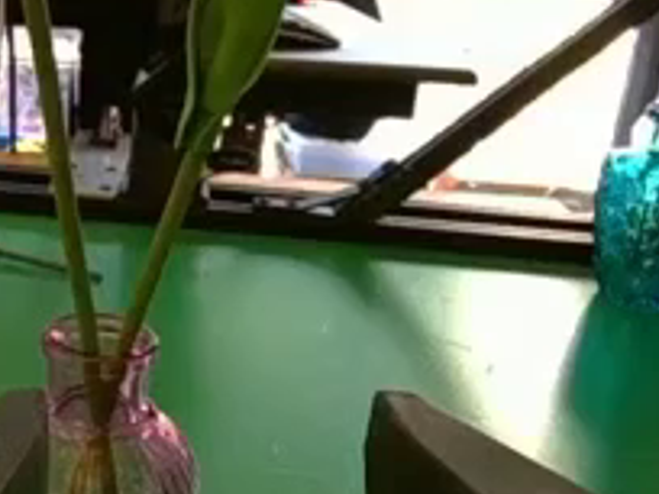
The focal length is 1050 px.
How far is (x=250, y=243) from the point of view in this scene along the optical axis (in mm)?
759

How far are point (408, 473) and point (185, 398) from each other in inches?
17.05

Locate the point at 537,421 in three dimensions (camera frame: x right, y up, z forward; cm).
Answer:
(10.1, -8.8, 55.9)

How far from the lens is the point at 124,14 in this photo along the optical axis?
3.231 ft

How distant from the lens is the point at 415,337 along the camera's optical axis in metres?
0.64

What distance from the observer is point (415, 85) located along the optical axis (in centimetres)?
120.1

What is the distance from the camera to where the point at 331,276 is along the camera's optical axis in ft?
2.35

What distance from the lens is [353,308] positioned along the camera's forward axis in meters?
0.67

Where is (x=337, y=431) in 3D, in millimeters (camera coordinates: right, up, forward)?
(1, -88, 513)

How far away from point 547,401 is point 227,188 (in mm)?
329

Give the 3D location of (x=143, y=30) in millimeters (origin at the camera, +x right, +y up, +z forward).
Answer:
(-179, 207, 986)

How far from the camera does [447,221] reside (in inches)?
32.40

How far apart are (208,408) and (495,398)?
0.16 meters

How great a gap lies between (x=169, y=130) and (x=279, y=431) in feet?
1.11

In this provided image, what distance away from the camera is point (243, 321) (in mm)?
621

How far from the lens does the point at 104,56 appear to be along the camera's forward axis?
989 millimetres
